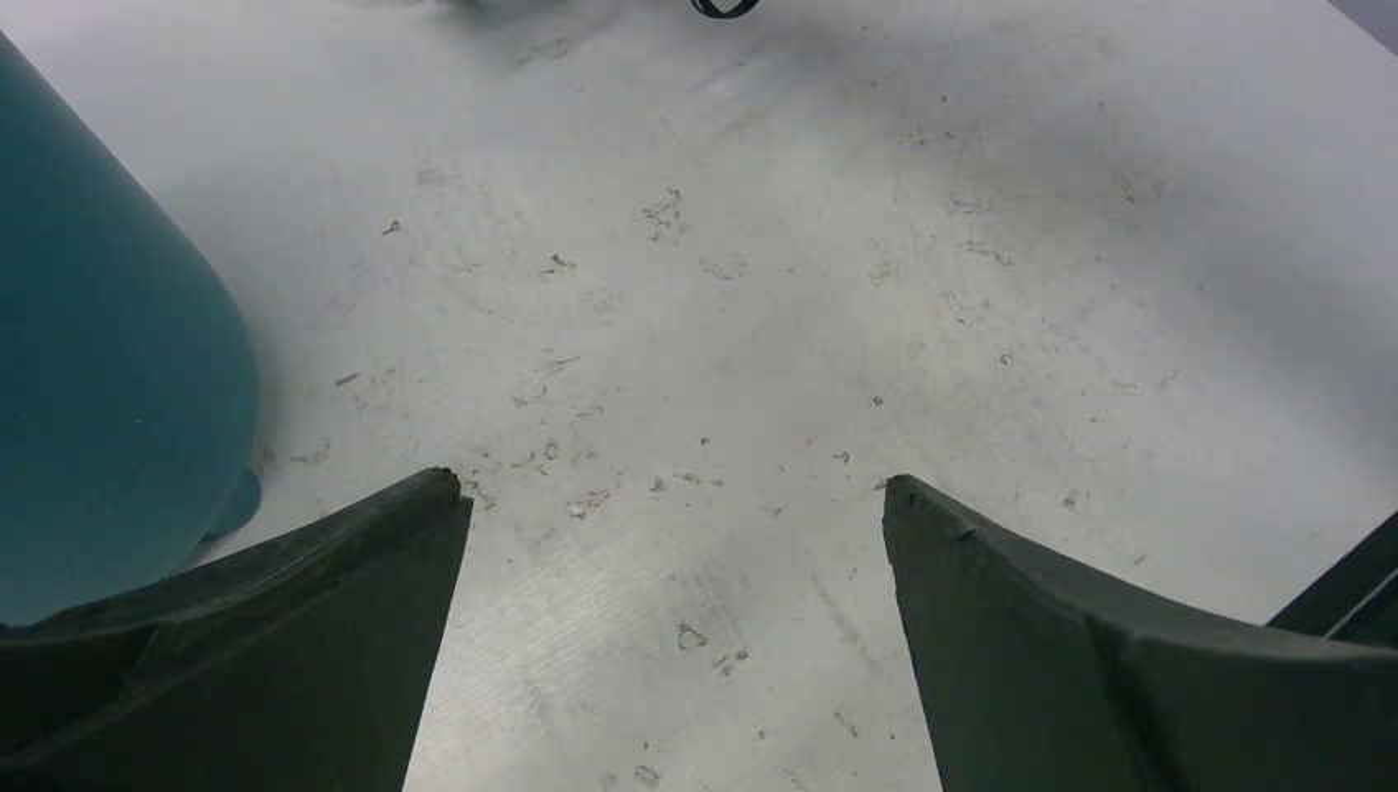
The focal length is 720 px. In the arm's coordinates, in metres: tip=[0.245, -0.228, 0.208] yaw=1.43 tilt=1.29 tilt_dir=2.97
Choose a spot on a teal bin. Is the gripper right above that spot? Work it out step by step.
Teal bin: at (129, 370)
Spot straight below the gripper: (652, 609)
Gap right in the image ≈ -0.179 m
Gap up in the image ≈ 0.059 m
Image right, in the arm's axes = (cos(yaw), sin(yaw)) = (cos(1.43), sin(1.43)) = (0.140, 0.990)
Image up, in the arm's axes = (-sin(yaw), cos(yaw)) = (-0.990, 0.140)
Move = gap right × image right + gap up × image up = -0.179 × (0.140, 0.990) + 0.059 × (-0.990, 0.140) = (-0.083, -0.169) m
Goal = tip + move = (0.245, -0.228) + (-0.083, -0.169) = (0.162, -0.397) m
Distance to move = √((-0.083)² + (-0.169)²) = 0.188 m
Lined up (within 0.02 m)? 0.188 ≥ 0.02, so no
